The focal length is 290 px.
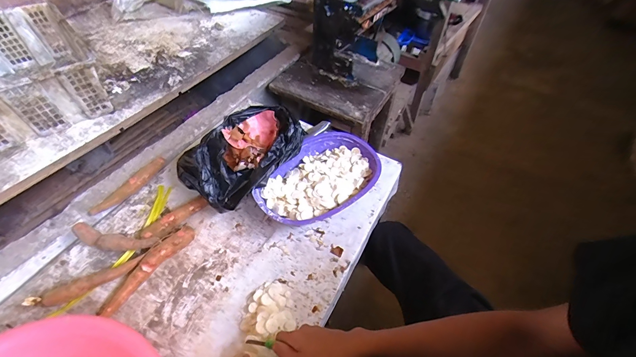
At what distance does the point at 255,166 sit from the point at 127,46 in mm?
869

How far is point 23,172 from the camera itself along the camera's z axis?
69.9cm

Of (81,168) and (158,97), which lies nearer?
(158,97)

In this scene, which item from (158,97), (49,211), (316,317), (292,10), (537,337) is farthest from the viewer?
(292,10)

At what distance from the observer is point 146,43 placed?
1.119m

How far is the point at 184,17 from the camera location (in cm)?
125.2

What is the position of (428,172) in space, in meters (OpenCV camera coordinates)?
(0.619, -0.031, 1.626)

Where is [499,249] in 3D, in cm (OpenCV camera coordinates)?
(96.7, 37.8, 155.1)

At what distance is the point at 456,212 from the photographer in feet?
5.179

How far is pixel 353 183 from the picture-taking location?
68.2cm

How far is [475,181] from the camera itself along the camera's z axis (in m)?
1.626

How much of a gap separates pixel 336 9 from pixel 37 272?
0.954m

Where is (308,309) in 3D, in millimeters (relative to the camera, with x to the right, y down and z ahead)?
(-18, 250, 554)

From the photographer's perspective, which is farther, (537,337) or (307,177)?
(307,177)

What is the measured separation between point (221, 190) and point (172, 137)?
318mm

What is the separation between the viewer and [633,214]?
1.483 m

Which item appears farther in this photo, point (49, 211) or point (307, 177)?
point (49, 211)

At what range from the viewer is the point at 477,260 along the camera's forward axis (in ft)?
5.054

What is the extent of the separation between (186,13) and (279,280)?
1.252 m

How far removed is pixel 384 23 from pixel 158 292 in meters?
1.332

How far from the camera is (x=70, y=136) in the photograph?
0.787m

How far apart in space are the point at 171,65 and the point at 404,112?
1123mm

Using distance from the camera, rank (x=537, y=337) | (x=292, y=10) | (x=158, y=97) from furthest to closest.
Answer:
1. (x=292, y=10)
2. (x=158, y=97)
3. (x=537, y=337)
